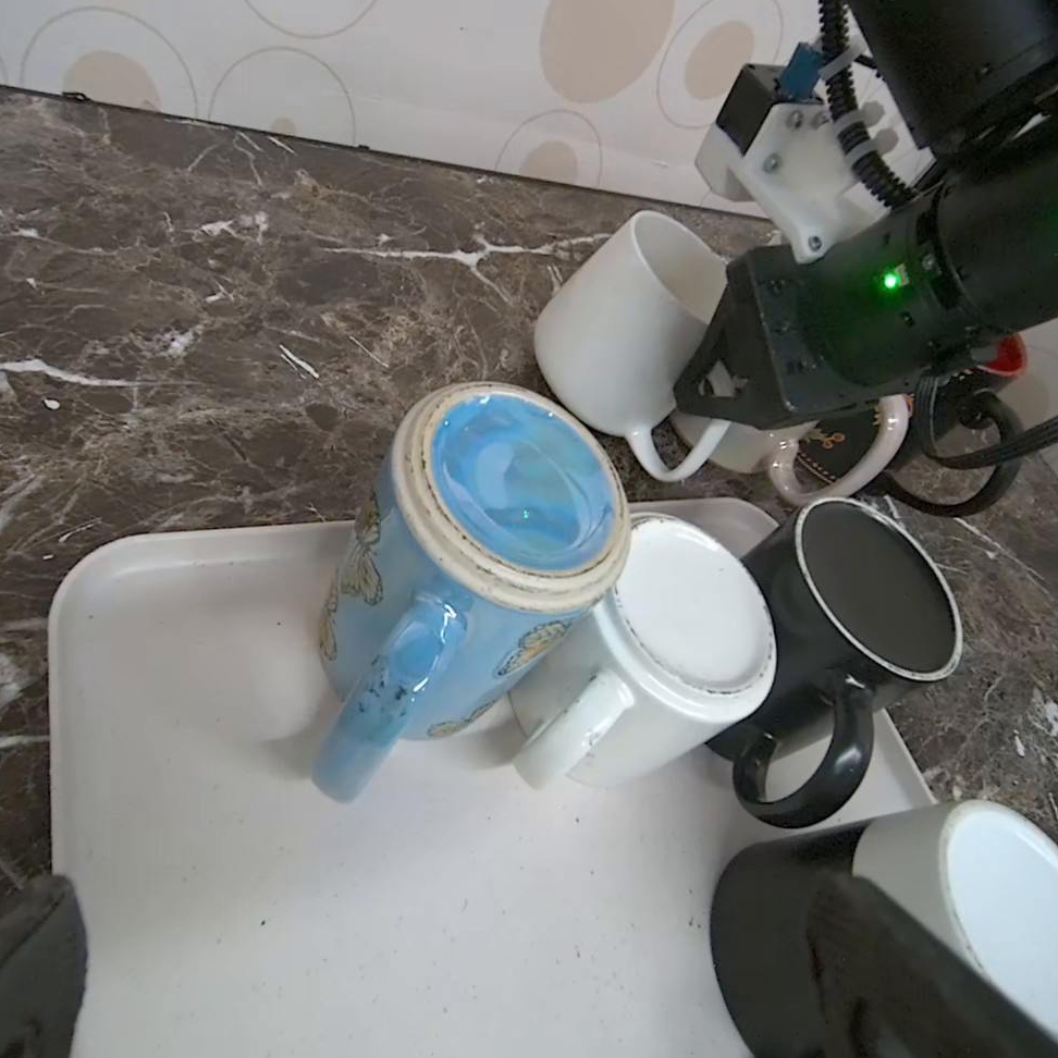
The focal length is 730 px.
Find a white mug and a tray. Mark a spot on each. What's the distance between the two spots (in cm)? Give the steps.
White mug: pixel (666, 662), depth ≈ 25.6 cm
Tray: pixel (419, 971), depth ≈ 25.2 cm
Difference across the image ≈ 13.1 cm
Depth difference = 25.6 − 25.2 = 0.4 cm
Distance = √(difference across the image² + depth difference²) = √(13.1² + 0.4²) = 13.1 cm
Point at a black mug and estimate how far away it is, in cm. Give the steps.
Location: (854, 590)
Edges: (730, 759), (909, 538)
Size in the image = √((909 − 730)² + (759 − 538)²) = 284 px
Real size ≈ 11.8 cm
Distance from the camera = focal length × real size ÷ size in the image = 730 × 11.8 ÷ 284 = 30.3 cm
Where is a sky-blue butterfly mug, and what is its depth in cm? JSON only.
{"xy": [484, 549], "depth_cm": 21.1}
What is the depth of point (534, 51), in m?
0.540
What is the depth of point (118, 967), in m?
0.223
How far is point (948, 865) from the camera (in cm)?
22.5
